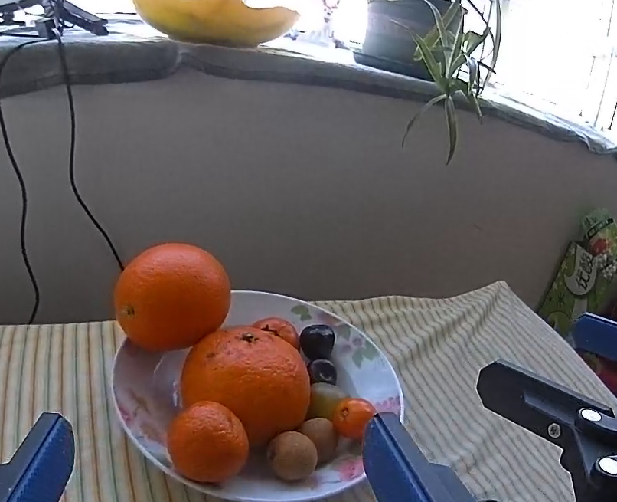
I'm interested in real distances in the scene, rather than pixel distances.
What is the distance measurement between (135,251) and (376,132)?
30.3cm

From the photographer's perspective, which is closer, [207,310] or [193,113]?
[207,310]

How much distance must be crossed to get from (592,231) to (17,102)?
0.891 m

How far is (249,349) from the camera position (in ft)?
0.795

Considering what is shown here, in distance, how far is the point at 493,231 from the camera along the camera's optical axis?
0.699m

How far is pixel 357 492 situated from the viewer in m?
0.245

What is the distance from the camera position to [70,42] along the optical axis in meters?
0.366

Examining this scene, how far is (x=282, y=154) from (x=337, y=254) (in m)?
0.155

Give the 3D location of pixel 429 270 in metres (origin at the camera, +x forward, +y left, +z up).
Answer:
(0.676, -0.179, -0.026)

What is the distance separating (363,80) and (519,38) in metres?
1.375

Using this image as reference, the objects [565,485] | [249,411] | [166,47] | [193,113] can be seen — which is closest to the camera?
[249,411]

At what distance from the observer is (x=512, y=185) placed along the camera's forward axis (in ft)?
2.196

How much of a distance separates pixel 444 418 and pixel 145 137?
0.361 meters

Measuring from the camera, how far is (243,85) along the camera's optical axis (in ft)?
1.466

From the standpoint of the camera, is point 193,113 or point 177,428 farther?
point 193,113

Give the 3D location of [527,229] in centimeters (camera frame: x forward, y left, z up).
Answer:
(73.3, -37.2, 4.2)

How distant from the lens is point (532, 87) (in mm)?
1604

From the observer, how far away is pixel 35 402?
24.3cm

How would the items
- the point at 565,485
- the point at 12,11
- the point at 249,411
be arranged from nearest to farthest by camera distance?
the point at 249,411, the point at 565,485, the point at 12,11

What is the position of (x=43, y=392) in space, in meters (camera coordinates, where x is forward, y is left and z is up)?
(0.252, 0.165, -0.088)

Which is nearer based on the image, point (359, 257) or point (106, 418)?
point (106, 418)

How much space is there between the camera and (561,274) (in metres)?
0.811

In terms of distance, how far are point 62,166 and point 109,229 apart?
0.087 metres
